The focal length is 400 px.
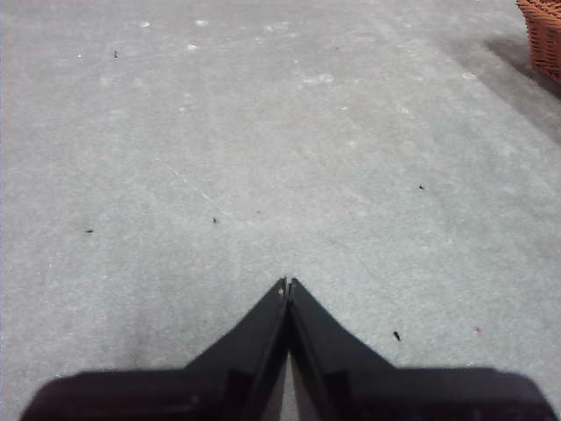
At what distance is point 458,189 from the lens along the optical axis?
0.923 feet

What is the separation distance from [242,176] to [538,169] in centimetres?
22.5

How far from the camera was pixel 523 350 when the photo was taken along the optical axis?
19.5 cm

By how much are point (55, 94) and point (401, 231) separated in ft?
1.000

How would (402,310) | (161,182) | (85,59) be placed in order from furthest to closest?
(85,59) → (161,182) → (402,310)

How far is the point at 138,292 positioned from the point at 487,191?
0.782 ft

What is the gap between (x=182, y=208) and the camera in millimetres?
254

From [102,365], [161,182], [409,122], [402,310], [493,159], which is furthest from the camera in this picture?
[409,122]

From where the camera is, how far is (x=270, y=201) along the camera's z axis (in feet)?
0.862

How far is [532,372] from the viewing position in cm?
18.7

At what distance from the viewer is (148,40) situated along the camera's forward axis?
0.436 metres

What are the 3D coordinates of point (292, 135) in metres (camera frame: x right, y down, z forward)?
(0.010, -0.061, 0.321)

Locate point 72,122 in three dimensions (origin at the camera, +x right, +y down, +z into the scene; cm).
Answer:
(-16.1, -6.8, 31.6)

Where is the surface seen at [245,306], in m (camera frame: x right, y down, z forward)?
(-0.018, 0.049, 0.205)

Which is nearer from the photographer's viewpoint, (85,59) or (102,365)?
(102,365)

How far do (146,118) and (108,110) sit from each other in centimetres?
3.3

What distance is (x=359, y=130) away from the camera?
1.084 feet

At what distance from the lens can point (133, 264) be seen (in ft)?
0.724

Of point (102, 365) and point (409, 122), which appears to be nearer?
point (102, 365)

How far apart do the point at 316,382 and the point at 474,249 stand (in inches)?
7.73

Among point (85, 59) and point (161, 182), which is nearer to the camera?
point (161, 182)

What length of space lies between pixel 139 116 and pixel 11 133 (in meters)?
0.092

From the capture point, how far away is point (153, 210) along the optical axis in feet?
0.825
